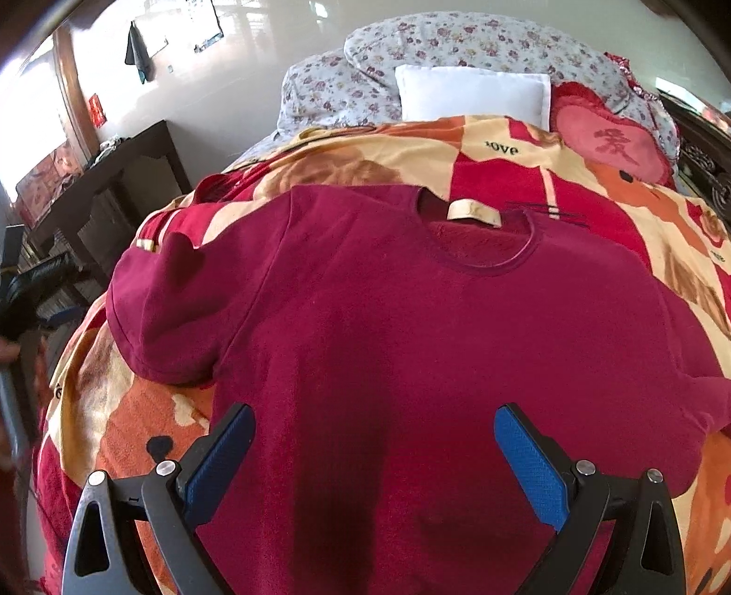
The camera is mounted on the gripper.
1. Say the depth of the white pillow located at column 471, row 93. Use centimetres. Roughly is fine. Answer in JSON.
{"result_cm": 54}
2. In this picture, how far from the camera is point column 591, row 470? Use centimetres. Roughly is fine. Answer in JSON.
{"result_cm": 5}
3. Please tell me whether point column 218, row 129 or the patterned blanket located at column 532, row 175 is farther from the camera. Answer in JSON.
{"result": "point column 218, row 129"}
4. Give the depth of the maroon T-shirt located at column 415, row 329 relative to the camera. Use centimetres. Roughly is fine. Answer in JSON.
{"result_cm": 17}
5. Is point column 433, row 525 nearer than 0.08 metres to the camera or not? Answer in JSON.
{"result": false}
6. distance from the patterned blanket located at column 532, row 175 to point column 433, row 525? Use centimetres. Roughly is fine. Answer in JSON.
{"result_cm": 40}
